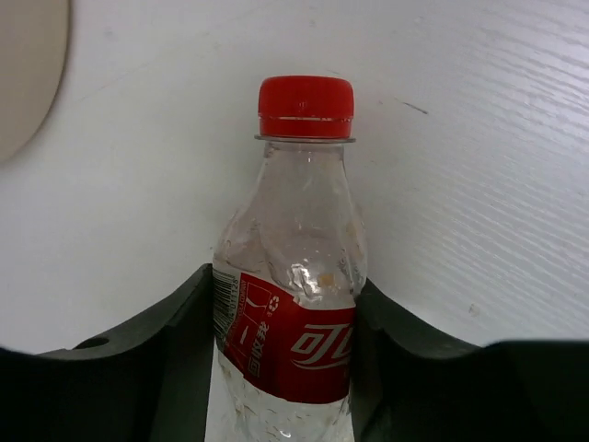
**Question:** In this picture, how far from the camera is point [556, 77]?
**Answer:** I'd say 114 mm.

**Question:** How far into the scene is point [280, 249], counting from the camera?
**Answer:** Looks like 108 mm.

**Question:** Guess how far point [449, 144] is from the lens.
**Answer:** 130 mm, roughly.

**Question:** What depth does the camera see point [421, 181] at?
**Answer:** It's roughly 136 mm from the lens.

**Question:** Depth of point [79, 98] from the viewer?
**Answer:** It's roughly 184 mm from the lens.

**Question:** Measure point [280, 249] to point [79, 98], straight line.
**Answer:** Approximately 149 mm.

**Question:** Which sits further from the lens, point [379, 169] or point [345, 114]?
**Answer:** It's point [379, 169].

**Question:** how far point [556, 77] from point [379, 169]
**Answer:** 62 mm or so.

